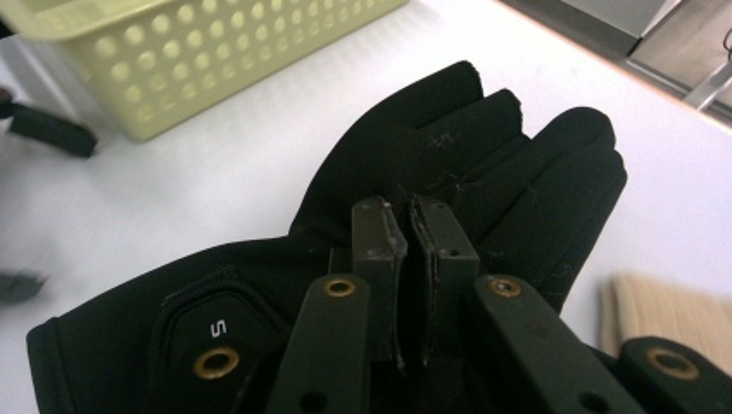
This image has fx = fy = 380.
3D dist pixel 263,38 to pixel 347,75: 6.7 centimeters
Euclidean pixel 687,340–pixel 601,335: 3.4 centimeters
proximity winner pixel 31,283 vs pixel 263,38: pixel 31,283
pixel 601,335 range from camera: 19.0 centimeters
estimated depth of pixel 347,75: 28.9 centimeters
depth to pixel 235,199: 22.7 centimeters
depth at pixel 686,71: 127.1 centimeters
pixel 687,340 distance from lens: 17.1 centimeters
